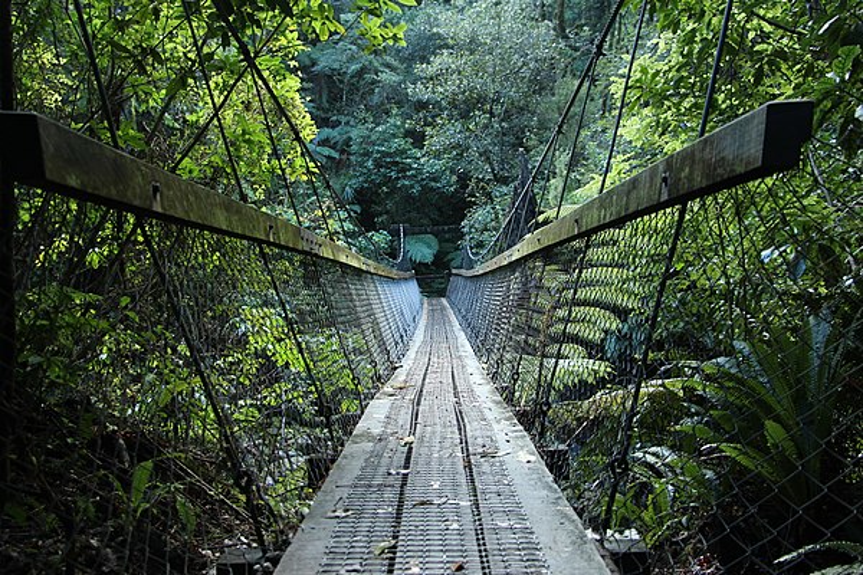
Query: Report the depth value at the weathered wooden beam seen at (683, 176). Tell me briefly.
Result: The weathered wooden beam seen at (683, 176) sits about 2.7 m away.
